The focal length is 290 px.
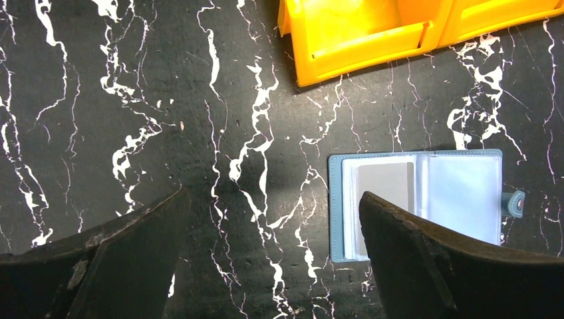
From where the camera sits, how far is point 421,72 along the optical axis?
0.270 m

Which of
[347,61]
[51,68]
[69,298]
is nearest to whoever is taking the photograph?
[69,298]

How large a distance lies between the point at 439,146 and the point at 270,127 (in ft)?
0.539

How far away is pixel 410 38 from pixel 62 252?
0.251 meters

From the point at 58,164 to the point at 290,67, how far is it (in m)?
0.234

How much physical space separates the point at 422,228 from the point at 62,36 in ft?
1.046

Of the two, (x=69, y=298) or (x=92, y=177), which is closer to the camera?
(x=69, y=298)

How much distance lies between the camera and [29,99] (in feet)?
0.846

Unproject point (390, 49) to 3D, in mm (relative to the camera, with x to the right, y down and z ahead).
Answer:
(92, -91, 230)

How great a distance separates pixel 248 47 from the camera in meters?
0.262

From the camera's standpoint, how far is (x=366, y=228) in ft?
0.456

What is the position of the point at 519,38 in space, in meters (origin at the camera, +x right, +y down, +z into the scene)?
(0.232, -0.118, 0.271)

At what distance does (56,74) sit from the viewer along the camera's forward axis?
0.257 meters

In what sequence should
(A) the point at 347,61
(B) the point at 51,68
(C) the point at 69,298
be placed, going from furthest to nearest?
1. (B) the point at 51,68
2. (A) the point at 347,61
3. (C) the point at 69,298

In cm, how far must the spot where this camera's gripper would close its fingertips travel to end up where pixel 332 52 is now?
13.1

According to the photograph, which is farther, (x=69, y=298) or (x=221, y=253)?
(x=221, y=253)

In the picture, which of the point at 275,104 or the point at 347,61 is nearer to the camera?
the point at 347,61

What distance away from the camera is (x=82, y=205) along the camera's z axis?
268 mm

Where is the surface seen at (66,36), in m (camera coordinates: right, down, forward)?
(-0.188, -0.113, 0.255)

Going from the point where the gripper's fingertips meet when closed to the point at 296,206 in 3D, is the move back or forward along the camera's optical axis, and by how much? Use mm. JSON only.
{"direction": "forward", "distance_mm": 126}

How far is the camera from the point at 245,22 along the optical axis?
0.260 m

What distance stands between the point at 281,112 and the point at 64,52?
0.202 m

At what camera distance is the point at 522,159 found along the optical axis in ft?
0.920

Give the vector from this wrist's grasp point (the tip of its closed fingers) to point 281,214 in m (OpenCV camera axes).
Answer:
(0.006, 0.033, 0.126)

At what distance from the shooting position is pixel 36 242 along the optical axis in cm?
26.9

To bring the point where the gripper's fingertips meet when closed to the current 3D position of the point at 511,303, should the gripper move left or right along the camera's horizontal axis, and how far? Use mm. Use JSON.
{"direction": "right", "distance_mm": 48}

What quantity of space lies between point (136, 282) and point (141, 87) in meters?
0.212
